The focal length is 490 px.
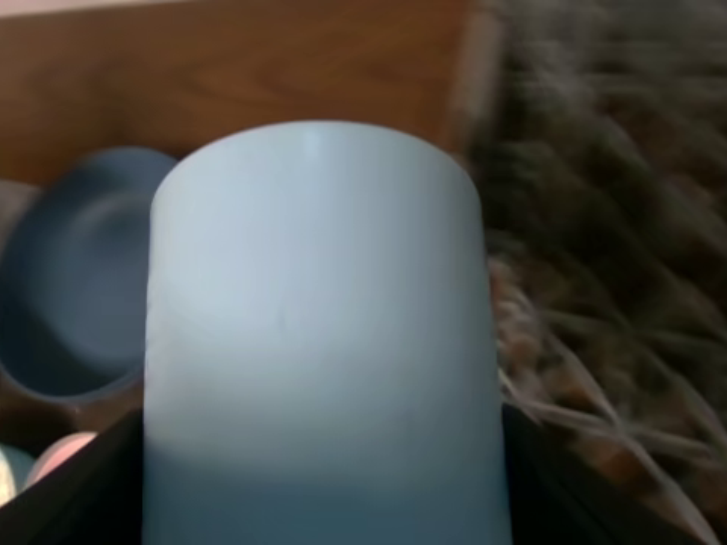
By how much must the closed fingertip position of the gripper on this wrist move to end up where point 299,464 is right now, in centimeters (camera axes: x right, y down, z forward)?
(0.1, -0.8, -2.6)

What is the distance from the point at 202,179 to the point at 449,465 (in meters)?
0.061

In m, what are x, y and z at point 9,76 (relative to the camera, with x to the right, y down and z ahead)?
(-0.416, -0.231, 0.533)

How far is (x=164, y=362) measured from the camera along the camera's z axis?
80mm

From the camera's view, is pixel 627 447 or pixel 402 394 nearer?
pixel 402 394

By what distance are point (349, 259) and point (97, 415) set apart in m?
0.366

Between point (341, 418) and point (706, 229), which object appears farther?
point (706, 229)

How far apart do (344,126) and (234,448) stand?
0.054m

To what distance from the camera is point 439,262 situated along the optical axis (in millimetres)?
84

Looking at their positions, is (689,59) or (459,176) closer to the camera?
(459,176)

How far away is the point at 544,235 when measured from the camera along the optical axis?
1.069 feet

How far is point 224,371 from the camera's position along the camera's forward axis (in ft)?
0.237

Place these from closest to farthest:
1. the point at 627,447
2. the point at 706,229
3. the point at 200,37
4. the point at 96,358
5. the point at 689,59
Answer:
the point at 627,447, the point at 706,229, the point at 689,59, the point at 96,358, the point at 200,37

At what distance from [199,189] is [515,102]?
1.055ft

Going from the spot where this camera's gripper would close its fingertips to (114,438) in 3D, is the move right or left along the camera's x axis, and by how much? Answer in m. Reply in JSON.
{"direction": "left", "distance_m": 0.031}

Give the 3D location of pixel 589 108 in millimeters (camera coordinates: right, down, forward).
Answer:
(151, -110, 344)

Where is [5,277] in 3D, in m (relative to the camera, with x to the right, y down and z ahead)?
(-0.293, 0.004, 0.372)

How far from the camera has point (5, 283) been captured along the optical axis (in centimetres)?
37.1

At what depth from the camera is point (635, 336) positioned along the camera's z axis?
0.970 feet

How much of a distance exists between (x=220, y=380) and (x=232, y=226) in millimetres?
24

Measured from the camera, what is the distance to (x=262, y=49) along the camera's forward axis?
0.457m

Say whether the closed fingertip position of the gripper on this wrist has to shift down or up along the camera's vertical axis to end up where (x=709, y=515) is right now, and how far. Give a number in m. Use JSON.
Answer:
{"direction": "down", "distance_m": 0.089}

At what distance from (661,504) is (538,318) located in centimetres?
11.1

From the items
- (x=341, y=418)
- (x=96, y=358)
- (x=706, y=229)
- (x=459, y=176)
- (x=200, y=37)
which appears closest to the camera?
(x=341, y=418)

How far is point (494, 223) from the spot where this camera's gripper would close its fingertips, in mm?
270

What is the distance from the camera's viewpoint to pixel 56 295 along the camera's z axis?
15.54 inches

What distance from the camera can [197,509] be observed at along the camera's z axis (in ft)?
0.228
